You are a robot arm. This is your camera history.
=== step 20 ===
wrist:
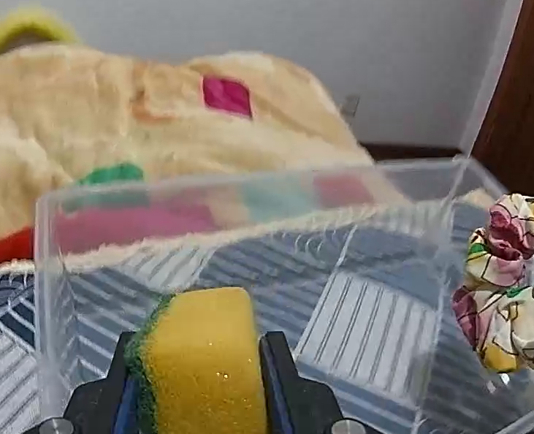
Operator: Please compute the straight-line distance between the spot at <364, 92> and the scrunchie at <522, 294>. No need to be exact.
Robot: 72 inches
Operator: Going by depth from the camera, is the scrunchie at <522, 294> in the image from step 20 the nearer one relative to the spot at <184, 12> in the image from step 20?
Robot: yes
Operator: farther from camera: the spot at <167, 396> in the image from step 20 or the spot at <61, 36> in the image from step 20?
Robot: The spot at <61, 36> in the image from step 20 is further.
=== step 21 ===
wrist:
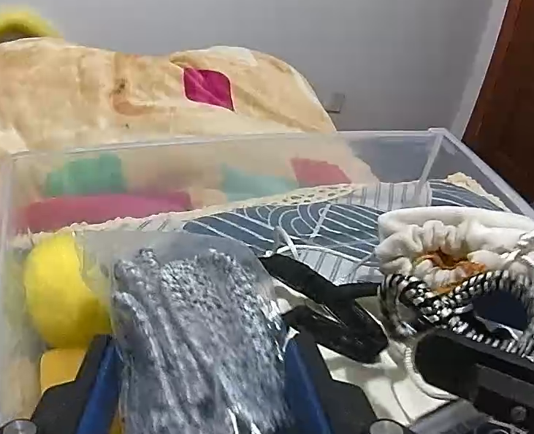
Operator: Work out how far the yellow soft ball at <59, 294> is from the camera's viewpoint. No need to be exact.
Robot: Estimated at 6 inches.
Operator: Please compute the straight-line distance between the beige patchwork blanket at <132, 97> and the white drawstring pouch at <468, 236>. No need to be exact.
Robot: It comes to 22 inches.
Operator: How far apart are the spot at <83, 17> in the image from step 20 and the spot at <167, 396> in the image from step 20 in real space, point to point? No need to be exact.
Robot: I'd say 56 inches.
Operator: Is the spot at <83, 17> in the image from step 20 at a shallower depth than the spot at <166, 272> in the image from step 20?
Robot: no
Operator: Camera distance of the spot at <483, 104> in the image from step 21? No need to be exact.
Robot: Approximately 83 inches.
